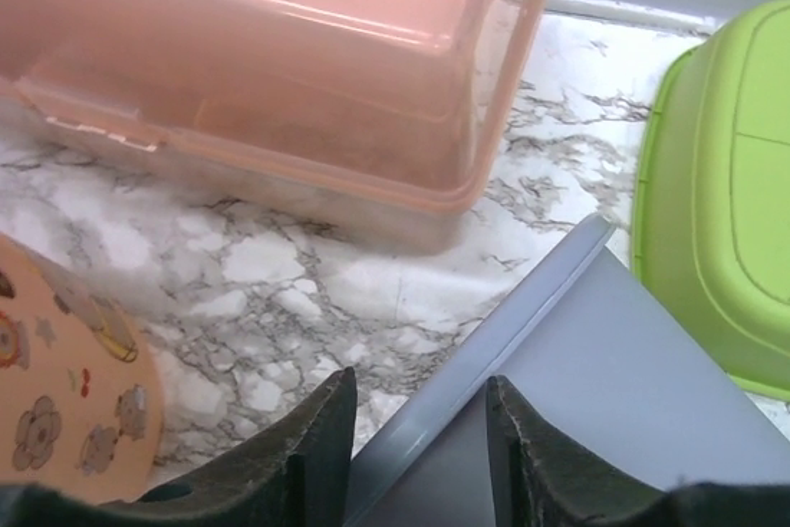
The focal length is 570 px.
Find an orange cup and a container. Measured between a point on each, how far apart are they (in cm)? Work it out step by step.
Orange cup: at (71, 376), depth ≈ 26.5 cm
Container: at (769, 208), depth ≈ 33.0 cm
Offset in the image plane ≈ 38.1 cm
Depth offset = 33.0 − 26.5 = 6.5 cm
Total distance = √(offset in the image plane² + depth offset²) = √(38.1² + 6.5²) = 38.7 cm
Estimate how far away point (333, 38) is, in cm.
22.2
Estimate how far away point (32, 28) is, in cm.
27.1
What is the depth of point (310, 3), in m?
0.215
